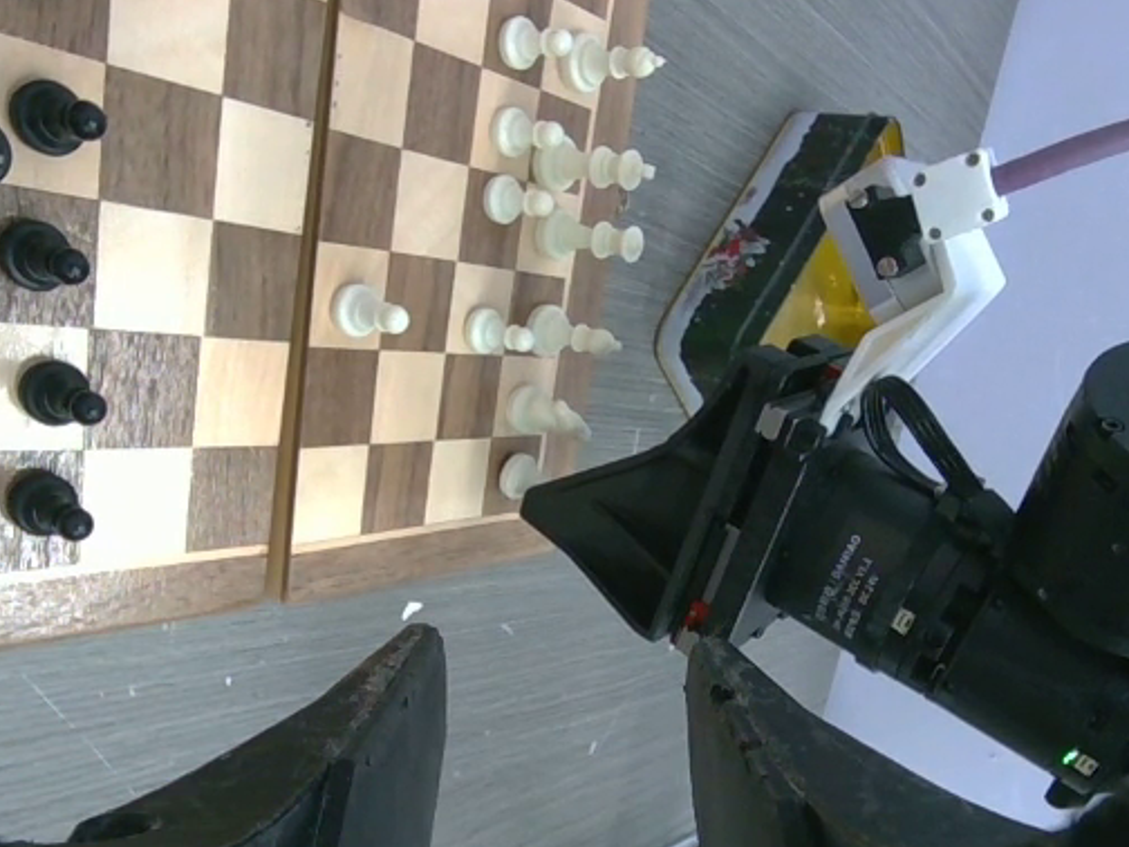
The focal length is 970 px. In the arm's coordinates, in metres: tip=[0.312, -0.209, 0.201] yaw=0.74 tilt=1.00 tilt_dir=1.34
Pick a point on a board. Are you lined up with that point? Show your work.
Board: at (402, 442)
Spot straight below the gripper: (62, 461)
Gap right in the image: about 0.110 m
Gap up in the image: about -0.019 m
Image right, in the arm's axes = (cos(yaw), sin(yaw)) = (cos(0.74), sin(0.74)) = (0.738, 0.674)
Image up, in the arm's axes = (-sin(yaw), cos(yaw)) = (-0.674, 0.738)
Move = gap right * image right + gap up * image up = 0.110 * (0.738, 0.674) + (-0.019) * (-0.674, 0.738) = (0.094, 0.060) m
Target = tip + move = (0.312, -0.209) + (0.094, 0.060) = (0.406, -0.149) m
Distance to move = sqrt(0.094^2 + 0.060^2) = 0.112 m
Lined up (within 0.02 m)? 0.112 >= 0.02, so no
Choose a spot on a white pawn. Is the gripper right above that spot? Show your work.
White pawn: at (370, 314)
Spot straight below the gripper: (62, 461)
Gap right in the image: about 0.089 m
Gap up in the image: about 0.027 m
Image right, in the arm's axes = (cos(yaw), sin(yaw)) = (cos(0.74), sin(0.74)) = (0.738, 0.674)
Image up, in the arm's axes = (-sin(yaw), cos(yaw)) = (-0.674, 0.738)
Move = gap right * image right + gap up * image up = 0.089 * (0.738, 0.674) + 0.027 * (-0.674, 0.738) = (0.047, 0.080) m
Target = tip + move = (0.312, -0.209) + (0.047, 0.080) = (0.359, -0.129) m
Distance to move = sqrt(0.047^2 + 0.080^2) = 0.093 m
Lined up (within 0.02 m)? 0.093 >= 0.02, so no
